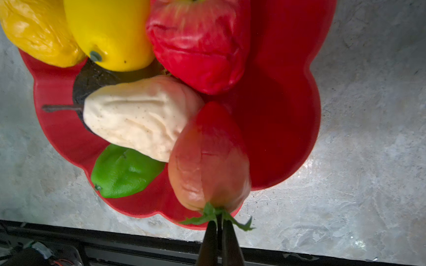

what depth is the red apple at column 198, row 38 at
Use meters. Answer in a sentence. The distance between the lens and the red apple at column 198, row 38 is 0.087 metres.
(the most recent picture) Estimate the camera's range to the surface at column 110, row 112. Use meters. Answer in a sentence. The depth of the surface at column 110, row 112 is 0.111 metres.
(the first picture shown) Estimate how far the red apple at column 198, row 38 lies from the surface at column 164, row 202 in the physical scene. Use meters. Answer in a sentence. distance from the surface at column 164, row 202 to the red apple at column 198, row 38 is roughly 0.136 metres
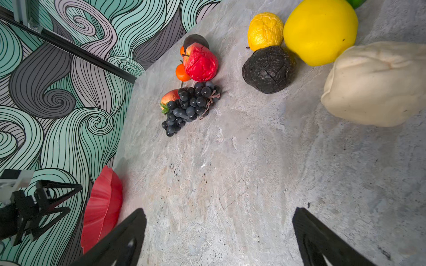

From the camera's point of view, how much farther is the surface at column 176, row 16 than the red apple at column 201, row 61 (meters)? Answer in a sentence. With the red apple at column 201, row 61 set to zero depth, the surface at column 176, row 16 sits at 0.194 metres.
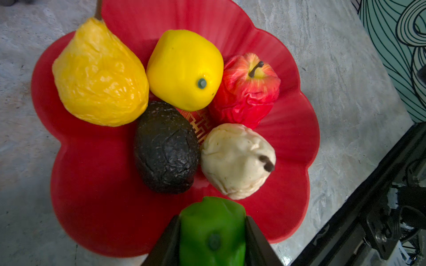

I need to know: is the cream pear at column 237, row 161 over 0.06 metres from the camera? Yes
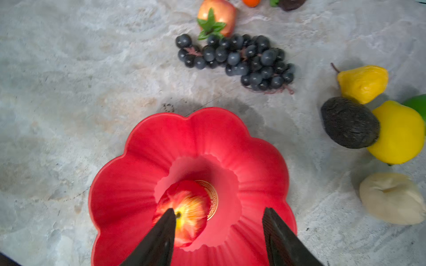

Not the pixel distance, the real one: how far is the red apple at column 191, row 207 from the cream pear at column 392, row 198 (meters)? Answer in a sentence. The real-world distance between the red apple at column 191, row 207 and the cream pear at column 392, row 198 is approximately 0.260 metres.
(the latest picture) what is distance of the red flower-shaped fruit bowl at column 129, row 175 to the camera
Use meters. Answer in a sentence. Along the camera's viewing axis, the red flower-shaped fruit bowl at column 129, row 175 is 0.200 metres out.
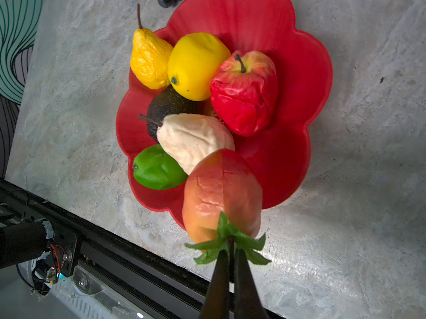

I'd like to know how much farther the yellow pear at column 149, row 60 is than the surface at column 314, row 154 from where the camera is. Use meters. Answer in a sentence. Relative to the surface at column 314, row 154, the yellow pear at column 149, row 60 is further back by 0.028 metres.
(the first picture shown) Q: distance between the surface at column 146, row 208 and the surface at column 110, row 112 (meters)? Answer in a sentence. Going straight from the surface at column 146, row 208 to the surface at column 110, row 112 covers 0.096 metres.
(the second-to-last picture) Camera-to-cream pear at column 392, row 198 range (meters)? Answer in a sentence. Judging by eye, the cream pear at column 392, row 198 is 0.197 metres from the camera.
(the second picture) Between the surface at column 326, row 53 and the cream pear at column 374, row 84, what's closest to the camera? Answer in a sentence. Depth-wise, of the surface at column 326, row 53 and the cream pear at column 374, row 84, the nearer is the cream pear at column 374, row 84.
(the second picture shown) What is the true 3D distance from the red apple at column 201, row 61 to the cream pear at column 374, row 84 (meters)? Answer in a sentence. The cream pear at column 374, row 84 lies at a distance from the red apple at column 201, row 61 of about 0.263 metres.
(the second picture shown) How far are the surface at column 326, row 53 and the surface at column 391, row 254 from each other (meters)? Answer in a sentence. A straight line from the surface at column 326, row 53 to the surface at column 391, row 254 would be 0.180 metres long.
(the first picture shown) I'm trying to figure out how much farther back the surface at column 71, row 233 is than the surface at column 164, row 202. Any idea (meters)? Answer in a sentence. The depth offset of the surface at column 71, row 233 relative to the surface at column 164, row 202 is 0.136 metres.
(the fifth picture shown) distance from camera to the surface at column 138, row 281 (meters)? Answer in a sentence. From the lens, the surface at column 138, row 281 is about 0.279 metres away.
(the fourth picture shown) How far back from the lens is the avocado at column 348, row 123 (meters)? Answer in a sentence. Along the camera's viewing axis, the avocado at column 348, row 123 is 0.212 metres out.
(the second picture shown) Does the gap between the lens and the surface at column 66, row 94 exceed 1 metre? No
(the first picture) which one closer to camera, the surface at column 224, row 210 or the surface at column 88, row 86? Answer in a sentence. Comparing the surface at column 224, row 210 with the surface at column 88, row 86, the nearer to the camera is the surface at column 224, row 210.
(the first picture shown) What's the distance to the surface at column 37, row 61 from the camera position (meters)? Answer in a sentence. The surface at column 37, row 61 appears at a camera distance of 0.156 metres.
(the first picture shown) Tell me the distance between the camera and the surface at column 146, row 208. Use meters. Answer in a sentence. The surface at column 146, row 208 appears at a camera distance of 0.162 metres.
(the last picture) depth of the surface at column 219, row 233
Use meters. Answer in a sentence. The surface at column 219, row 233 sits 0.094 metres from the camera.
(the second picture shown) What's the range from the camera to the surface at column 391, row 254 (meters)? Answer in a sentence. Seen from the camera, the surface at column 391, row 254 lies at a depth of 0.121 metres.
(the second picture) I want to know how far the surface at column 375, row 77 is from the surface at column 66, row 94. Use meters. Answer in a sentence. The straight-line distance between the surface at column 375, row 77 and the surface at column 66, row 94 is 0.911 metres.
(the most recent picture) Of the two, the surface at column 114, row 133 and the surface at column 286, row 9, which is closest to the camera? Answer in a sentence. Comparing how far the surface at column 114, row 133 and the surface at column 286, row 9 are from the camera, the nearer is the surface at column 286, row 9.
